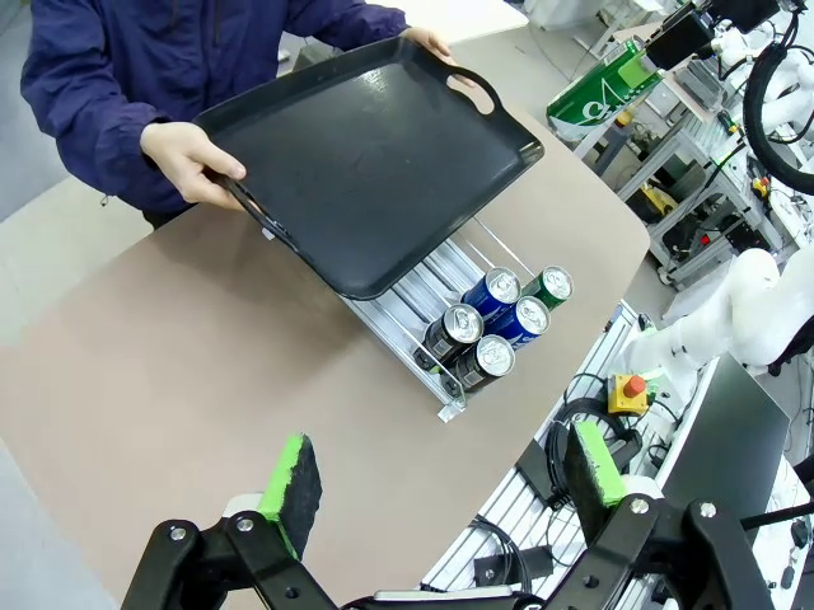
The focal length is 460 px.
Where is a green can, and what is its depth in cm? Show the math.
Position in the image: (552, 286)
Endpoints: (538, 277), (562, 301)
Apparent size = √((562 - 538)² + (301 - 277)²) = 34 px
Physical size ≈ 4.6 cm
Depth = focal length × physical size / apparent size = 460 × 4.6 / 34 = 62.2 cm
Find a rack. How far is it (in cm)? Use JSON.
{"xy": [400, 317], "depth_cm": 65.6}
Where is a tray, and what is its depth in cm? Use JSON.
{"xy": [369, 158], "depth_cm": 54.6}
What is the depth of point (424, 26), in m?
1.059
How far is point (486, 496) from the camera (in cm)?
59.3
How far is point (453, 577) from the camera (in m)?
0.667
